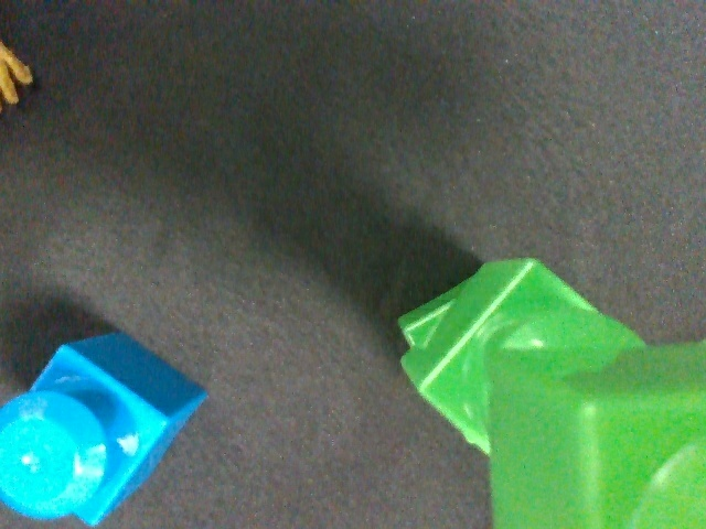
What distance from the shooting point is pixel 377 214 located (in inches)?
7.52

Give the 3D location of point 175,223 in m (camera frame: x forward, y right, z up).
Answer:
(0.192, -0.051, 0.012)

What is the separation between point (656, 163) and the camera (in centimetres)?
18.9

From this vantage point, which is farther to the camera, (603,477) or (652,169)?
(652,169)

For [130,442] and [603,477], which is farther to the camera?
[130,442]

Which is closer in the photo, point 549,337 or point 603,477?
point 603,477

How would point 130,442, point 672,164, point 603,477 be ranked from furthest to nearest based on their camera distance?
point 672,164, point 130,442, point 603,477

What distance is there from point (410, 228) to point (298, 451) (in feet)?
0.234

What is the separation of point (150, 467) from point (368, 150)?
10.6 centimetres

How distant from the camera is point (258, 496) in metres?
0.192

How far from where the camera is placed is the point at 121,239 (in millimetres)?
193

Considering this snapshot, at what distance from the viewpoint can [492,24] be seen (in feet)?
0.624

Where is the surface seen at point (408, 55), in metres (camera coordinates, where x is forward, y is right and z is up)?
(0.191, 0.015, 0.060)

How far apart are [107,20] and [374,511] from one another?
0.159 metres

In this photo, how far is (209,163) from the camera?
0.631ft

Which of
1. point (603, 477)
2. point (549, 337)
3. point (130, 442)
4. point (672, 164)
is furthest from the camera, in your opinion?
point (672, 164)

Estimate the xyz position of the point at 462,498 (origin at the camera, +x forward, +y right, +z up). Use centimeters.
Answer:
(19.0, 3.1, -6.6)

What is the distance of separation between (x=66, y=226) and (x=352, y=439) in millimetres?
102

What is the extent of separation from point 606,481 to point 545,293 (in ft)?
0.162

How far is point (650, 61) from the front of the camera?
189 mm

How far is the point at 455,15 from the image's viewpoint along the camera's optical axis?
19.0cm

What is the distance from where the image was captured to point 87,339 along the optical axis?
0.169 meters

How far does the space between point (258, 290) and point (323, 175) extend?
38 millimetres
